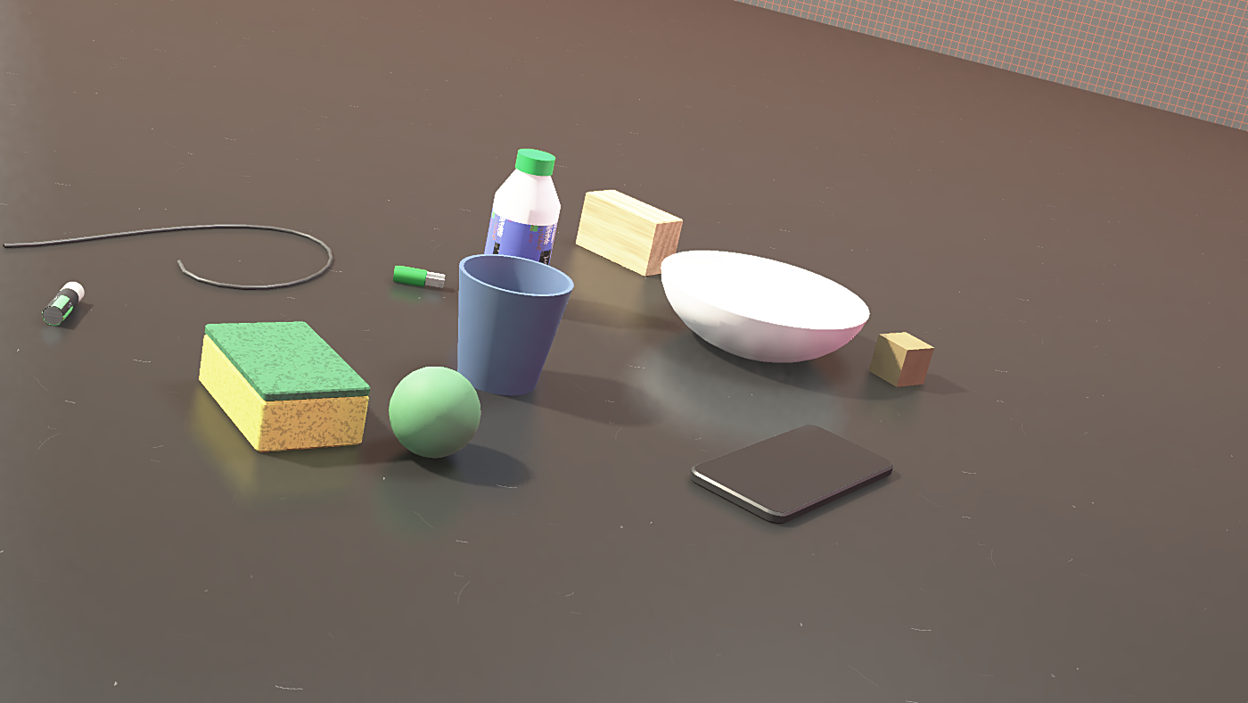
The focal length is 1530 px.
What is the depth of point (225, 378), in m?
0.950
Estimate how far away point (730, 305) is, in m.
1.334
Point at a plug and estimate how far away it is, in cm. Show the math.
Pixel: (417, 277)
Endpoints: (394, 273), (443, 281)
Apparent span = √((443 - 394)² + (281 - 273)²) = 50 px
Real span ≈ 4.0 cm
Distance from the camera = focal length · real span / apparent span = 1530 · 4.0 / 50 = 122.4 cm
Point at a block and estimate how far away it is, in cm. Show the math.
Pixel: (628, 231)
Endpoints: (614, 261), (640, 201)
Apparent span = √((640 - 614)² + (261 - 201)²) = 65 px
Real span ≈ 6.0 cm
Distance from the camera = focal length · real span / apparent span = 1530 · 6.0 / 65 = 141.2 cm
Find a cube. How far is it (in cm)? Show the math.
Pixel: (901, 359)
Endpoints: (873, 351), (927, 367)
Apparent span = √((927 - 873)² + (367 - 351)²) = 56 px
Real span ≈ 4.6 cm
Distance from the camera = focal length · real span / apparent span = 1530 · 4.6 / 56 = 125.7 cm
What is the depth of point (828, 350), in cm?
122.8
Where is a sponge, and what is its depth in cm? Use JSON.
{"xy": [283, 385], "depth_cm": 91.5}
